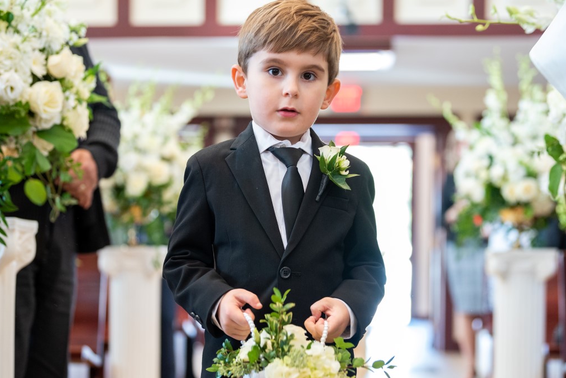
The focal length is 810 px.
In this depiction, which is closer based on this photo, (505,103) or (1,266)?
(1,266)

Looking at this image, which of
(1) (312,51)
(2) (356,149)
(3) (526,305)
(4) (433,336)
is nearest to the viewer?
(1) (312,51)

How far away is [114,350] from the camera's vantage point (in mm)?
4403

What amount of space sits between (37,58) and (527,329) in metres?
2.92

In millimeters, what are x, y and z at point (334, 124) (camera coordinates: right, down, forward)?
(644, -800, 10091)

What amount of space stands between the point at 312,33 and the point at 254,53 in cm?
12

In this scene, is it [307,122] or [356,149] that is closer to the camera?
[307,122]

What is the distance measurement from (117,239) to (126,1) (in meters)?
3.46

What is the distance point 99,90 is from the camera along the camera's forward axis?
300 cm

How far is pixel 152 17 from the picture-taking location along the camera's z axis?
7.90m

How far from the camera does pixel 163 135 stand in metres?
5.05

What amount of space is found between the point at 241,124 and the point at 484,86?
3.04 m

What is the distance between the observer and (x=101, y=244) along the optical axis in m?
2.78

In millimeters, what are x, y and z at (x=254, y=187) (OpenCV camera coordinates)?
(-57, -2, 1597)

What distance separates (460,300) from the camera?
702 centimetres

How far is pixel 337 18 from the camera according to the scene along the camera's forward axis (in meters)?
7.69

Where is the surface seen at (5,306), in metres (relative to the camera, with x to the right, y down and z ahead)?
(-0.78, 0.33, 2.28)

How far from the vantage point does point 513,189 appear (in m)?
4.59

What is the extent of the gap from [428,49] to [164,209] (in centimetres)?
412

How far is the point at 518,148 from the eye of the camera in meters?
4.66

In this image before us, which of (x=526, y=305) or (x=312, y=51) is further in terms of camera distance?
(x=526, y=305)

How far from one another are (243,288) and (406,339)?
9.79 m

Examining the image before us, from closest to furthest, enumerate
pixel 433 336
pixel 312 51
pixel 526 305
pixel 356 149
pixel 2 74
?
pixel 312 51
pixel 2 74
pixel 526 305
pixel 433 336
pixel 356 149
